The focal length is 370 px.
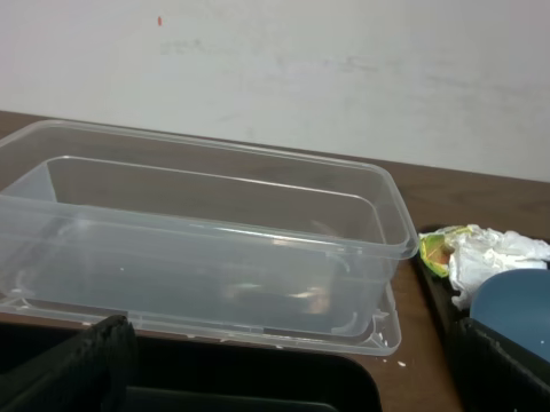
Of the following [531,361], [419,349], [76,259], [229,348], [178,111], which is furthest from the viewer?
[178,111]

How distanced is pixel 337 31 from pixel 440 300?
386 millimetres

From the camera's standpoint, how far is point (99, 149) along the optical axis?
35.0cm

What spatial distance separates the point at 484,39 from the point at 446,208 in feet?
0.824

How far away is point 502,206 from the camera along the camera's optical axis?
523 mm

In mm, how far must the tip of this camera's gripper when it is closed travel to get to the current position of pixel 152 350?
170

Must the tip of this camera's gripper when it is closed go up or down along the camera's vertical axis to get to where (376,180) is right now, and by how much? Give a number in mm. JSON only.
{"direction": "up", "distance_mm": 57}

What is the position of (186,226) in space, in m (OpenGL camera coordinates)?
(-0.056, -0.013, -0.239)

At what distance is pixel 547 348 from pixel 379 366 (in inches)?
5.86

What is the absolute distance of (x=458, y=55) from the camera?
1.731 feet

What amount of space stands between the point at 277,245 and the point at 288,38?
390 mm

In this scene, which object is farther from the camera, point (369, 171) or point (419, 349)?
point (369, 171)

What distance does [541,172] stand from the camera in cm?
62.1

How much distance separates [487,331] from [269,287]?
196 mm

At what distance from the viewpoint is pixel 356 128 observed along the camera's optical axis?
593 millimetres

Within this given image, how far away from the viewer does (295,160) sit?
0.345 metres

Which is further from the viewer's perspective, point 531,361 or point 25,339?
point 25,339

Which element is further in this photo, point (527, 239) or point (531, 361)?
point (527, 239)

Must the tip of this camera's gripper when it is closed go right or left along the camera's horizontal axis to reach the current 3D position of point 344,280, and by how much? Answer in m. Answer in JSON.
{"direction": "right", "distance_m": 0.045}

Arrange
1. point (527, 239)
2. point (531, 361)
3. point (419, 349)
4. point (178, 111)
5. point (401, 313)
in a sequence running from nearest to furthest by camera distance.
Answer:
point (531, 361), point (419, 349), point (401, 313), point (527, 239), point (178, 111)

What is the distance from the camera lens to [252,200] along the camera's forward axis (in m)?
0.369

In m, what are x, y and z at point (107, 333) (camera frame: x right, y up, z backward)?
(-0.037, -0.028, -0.083)

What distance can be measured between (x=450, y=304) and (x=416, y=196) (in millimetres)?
226

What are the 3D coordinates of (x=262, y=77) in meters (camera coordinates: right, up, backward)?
(-0.017, 0.192, -0.557)

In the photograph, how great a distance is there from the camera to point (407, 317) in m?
0.325

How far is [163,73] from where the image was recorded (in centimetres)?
56.0

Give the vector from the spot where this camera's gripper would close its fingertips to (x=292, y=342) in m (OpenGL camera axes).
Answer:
(0.010, -0.071, -0.190)
